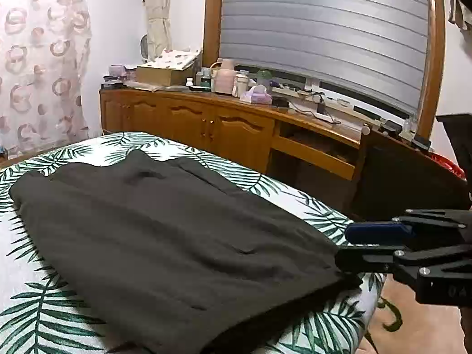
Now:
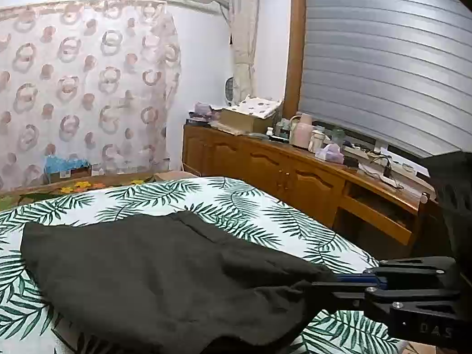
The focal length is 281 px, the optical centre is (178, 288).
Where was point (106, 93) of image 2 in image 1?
[14, 72]
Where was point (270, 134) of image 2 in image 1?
[190, 85]
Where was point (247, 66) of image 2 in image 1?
[162, 21]
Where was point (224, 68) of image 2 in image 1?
[137, 26]
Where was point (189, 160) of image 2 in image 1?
[108, 125]
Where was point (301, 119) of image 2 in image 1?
[222, 65]
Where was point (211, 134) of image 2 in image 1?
[128, 94]
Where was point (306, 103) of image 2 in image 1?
[226, 49]
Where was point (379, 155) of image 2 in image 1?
[310, 92]
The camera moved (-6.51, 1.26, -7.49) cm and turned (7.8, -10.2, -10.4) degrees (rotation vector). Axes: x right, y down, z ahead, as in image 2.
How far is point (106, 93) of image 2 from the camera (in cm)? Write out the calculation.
Same point in image 1: (14, 72)
Lens distortion: too large to triangulate
Depth ≈ 158.7 cm
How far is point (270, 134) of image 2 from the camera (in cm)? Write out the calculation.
Same point in image 1: (190, 85)
Lens distortion: too large to triangulate
Depth ≈ 158.8 cm
